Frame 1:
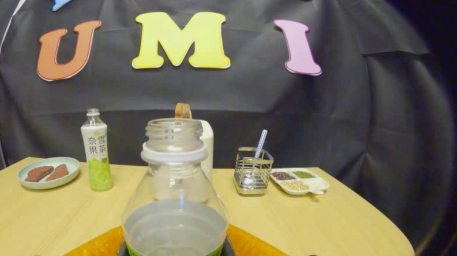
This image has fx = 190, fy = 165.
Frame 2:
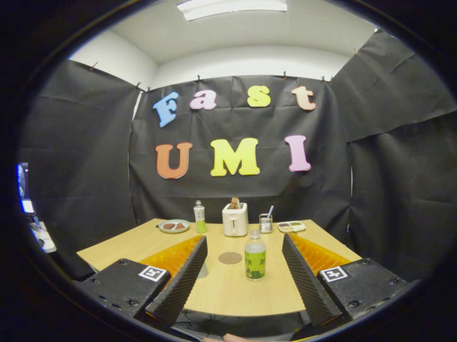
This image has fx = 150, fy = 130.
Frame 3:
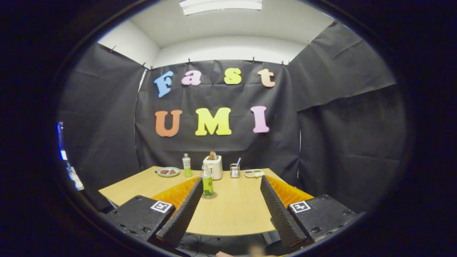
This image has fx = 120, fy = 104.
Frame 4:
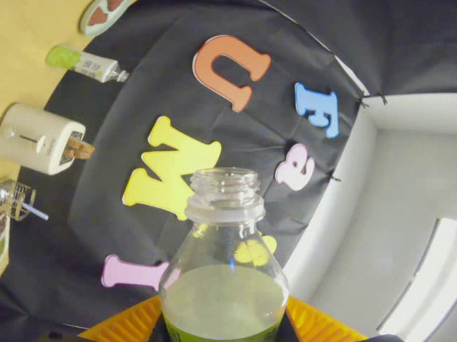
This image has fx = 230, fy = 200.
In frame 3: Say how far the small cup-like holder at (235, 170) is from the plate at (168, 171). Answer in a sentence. Between the small cup-like holder at (235, 170) and the plate at (168, 171), the distance is 559 millimeters.
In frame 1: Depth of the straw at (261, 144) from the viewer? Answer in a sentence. The distance from the camera to the straw at (261, 144) is 494 millimeters.
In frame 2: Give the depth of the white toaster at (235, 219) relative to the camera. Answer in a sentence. The camera is separated from the white toaster at (235, 219) by 724 millimeters.
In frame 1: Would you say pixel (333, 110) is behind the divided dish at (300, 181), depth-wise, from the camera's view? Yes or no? yes
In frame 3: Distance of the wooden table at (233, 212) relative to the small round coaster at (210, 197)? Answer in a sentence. As the crow flies, the small round coaster at (210, 197) to the wooden table at (233, 212) is 183 millimeters.
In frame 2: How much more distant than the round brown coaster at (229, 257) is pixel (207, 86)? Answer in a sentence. From the viewpoint, pixel (207, 86) is farther than the round brown coaster at (229, 257) by approximately 675 millimeters.
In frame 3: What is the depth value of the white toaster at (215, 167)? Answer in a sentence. From the lens, the white toaster at (215, 167) is about 782 millimeters away.
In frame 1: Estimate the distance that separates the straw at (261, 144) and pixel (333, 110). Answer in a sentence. A string stretched from the straw at (261, 144) to pixel (333, 110) would measure 457 millimeters.
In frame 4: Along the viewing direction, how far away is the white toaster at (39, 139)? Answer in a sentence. In camera coordinates, the white toaster at (39, 139) has a depth of 329 millimeters.
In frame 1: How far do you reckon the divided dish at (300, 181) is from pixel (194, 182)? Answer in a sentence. The vector from the divided dish at (300, 181) to pixel (194, 182) has a length of 468 millimeters.
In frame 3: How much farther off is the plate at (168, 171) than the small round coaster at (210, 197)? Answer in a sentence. The difference in camera distance, the plate at (168, 171) minus the small round coaster at (210, 197), is 317 millimeters.
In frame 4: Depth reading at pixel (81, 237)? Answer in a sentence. Measured from the camera, pixel (81, 237) is 658 millimeters away.
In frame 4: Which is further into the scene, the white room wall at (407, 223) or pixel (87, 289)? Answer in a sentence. Of the white room wall at (407, 223) and pixel (87, 289), the camera is farther from the white room wall at (407, 223).
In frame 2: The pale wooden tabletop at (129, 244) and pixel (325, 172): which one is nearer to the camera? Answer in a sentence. Measured from the camera, the closer of the pale wooden tabletop at (129, 244) and pixel (325, 172) is the pale wooden tabletop at (129, 244).
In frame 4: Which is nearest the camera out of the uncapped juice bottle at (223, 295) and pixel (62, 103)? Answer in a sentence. Depth-wise, of the uncapped juice bottle at (223, 295) and pixel (62, 103), the nearer is the uncapped juice bottle at (223, 295).
